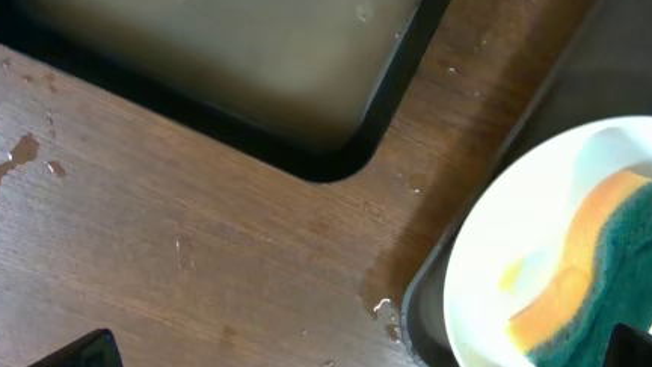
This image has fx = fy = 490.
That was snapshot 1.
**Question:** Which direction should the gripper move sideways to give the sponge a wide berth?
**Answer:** left

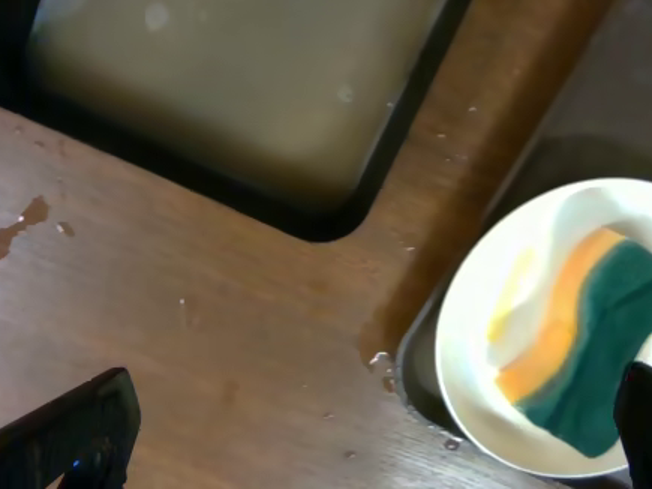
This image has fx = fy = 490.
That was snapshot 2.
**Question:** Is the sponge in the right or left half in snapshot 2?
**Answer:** right

